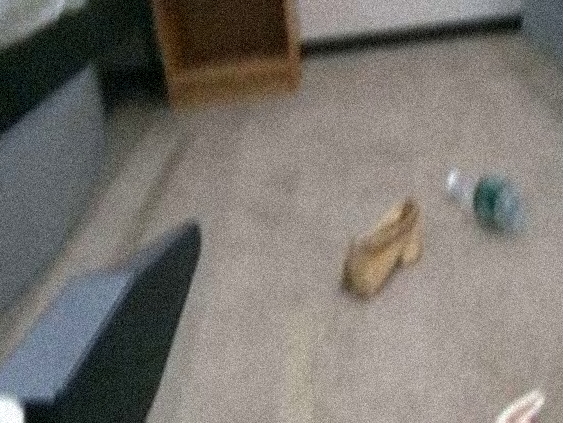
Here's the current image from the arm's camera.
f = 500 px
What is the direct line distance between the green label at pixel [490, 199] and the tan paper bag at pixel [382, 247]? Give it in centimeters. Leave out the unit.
19.8

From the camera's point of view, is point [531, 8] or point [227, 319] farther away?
point [531, 8]

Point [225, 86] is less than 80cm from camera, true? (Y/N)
N

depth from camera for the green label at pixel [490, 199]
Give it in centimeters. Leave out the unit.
79.7

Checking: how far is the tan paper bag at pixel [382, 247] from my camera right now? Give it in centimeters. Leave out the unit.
77.8

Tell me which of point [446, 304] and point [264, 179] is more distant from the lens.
point [264, 179]

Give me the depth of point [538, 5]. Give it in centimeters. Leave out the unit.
150.1

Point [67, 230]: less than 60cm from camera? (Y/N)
N

